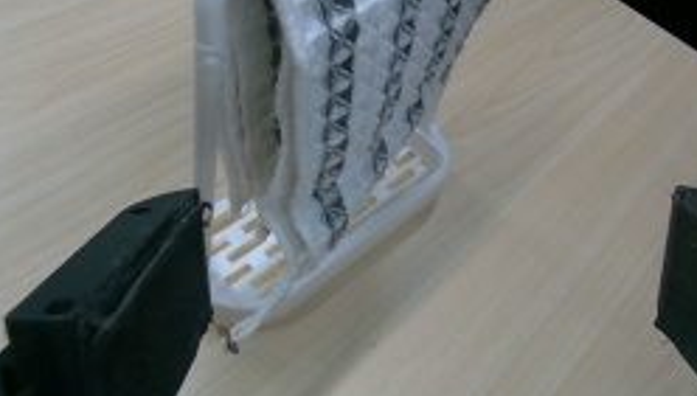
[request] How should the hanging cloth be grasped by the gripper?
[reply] Gently pinch the fabric folds.
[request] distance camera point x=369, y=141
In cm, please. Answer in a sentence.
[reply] The camera is 22.2 centimeters from point x=369, y=141.
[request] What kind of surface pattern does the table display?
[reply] The table displays a light wood-grain pattern.
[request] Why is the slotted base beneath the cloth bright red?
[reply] It is not red; it is white.
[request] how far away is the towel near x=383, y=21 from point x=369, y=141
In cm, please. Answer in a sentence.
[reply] I get 5.2 centimeters.
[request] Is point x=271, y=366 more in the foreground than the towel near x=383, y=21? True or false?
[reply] False.
